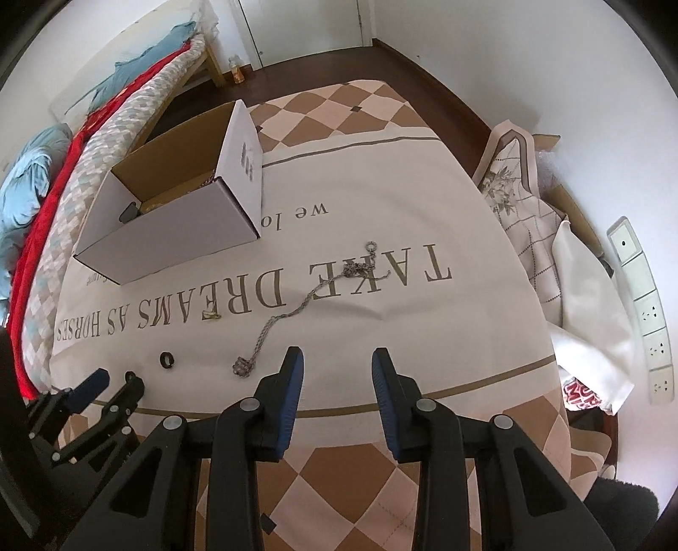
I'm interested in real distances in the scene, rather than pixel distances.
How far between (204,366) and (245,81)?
201.1 centimetres

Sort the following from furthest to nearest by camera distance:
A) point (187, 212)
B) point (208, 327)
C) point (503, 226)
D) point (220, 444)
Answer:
point (503, 226) → point (208, 327) → point (187, 212) → point (220, 444)

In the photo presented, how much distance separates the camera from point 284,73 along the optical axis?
50.72 inches

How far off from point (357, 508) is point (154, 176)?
362 mm

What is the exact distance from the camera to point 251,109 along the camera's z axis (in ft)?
0.962

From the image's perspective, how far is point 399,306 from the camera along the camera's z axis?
16.5cm

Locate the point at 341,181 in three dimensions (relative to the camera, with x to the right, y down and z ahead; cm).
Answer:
(0.4, -9.2, 21.2)

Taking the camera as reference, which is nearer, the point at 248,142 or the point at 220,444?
the point at 220,444

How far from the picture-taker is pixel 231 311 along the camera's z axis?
180mm

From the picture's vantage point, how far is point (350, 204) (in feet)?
0.660

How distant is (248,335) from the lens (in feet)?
0.563

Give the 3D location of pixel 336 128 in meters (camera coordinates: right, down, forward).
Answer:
(0.000, -0.173, 0.244)

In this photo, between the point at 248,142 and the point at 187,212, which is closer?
the point at 187,212

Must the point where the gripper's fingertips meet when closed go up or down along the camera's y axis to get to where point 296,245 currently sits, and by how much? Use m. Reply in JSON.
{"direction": "up", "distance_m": 0.069}

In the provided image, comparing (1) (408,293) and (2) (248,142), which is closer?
(1) (408,293)

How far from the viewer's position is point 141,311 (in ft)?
0.636

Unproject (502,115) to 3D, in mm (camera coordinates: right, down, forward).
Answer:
(575, -602, 620)

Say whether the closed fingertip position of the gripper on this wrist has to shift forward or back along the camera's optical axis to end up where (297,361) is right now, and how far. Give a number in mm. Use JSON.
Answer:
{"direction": "back", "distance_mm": 26}

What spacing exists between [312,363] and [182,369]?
104 mm

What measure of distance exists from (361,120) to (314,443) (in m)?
0.302

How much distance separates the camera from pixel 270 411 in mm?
75

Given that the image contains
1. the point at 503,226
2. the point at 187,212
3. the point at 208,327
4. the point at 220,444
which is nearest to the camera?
the point at 220,444

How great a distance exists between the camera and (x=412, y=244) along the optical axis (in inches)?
7.10

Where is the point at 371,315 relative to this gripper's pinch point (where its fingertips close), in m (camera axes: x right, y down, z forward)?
(0.021, -0.019, 0.036)

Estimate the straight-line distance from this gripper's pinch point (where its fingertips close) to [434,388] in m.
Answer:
0.064

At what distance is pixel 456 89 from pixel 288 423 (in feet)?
4.260

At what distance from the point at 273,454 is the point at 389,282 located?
0.435 ft
